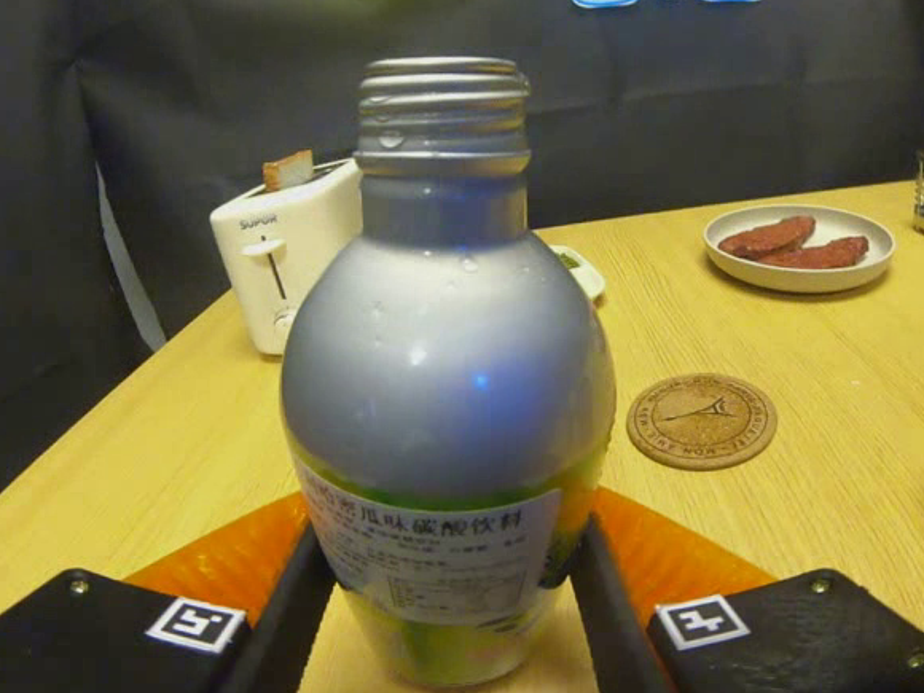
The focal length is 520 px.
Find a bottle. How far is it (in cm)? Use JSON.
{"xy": [450, 384], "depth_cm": 7.4}
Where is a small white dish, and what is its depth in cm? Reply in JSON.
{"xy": [840, 220], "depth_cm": 44.7}
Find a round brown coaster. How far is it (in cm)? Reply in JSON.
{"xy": [698, 419], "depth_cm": 25.1}
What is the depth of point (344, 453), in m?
0.078
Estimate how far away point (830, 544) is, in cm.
15.2
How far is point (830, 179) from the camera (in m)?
0.706
